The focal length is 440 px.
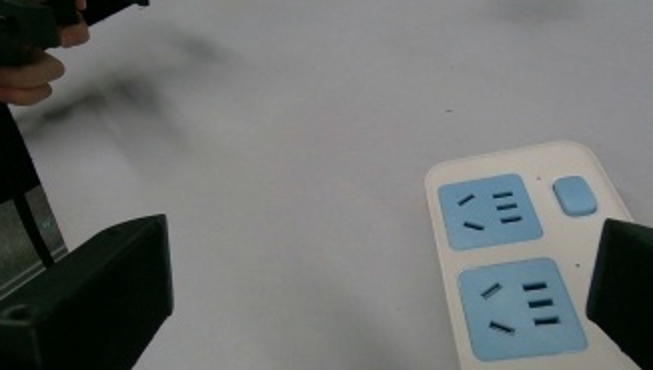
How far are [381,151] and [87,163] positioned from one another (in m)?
0.23

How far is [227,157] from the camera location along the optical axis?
0.29 metres

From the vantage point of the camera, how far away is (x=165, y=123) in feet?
1.11

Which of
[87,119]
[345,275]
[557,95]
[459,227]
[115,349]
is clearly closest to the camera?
[115,349]

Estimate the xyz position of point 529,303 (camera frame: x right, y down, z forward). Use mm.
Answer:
(68, 39, 142)

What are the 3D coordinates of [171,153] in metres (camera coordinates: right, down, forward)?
(-0.110, -0.023, 0.312)

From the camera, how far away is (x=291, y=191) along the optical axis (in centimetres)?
25.2

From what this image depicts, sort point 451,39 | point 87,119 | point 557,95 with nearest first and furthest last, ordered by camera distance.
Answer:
1. point 557,95
2. point 451,39
3. point 87,119

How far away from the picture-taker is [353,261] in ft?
0.69

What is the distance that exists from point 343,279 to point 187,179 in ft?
0.45

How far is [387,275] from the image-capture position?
198mm

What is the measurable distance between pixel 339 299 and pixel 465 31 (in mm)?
218

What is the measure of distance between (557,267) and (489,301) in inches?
1.05

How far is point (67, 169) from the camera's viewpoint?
1.101ft

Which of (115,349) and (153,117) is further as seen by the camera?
(153,117)

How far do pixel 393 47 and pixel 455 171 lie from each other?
0.16 metres

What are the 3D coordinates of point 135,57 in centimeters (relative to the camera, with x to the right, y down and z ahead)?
(-19.0, -12.8, 43.9)

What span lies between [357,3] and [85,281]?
368 mm

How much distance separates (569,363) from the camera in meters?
0.13

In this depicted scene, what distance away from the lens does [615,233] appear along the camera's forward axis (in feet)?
0.26

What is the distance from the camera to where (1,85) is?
0.34m

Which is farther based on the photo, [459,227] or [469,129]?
[469,129]

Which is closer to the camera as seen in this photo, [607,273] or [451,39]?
[607,273]
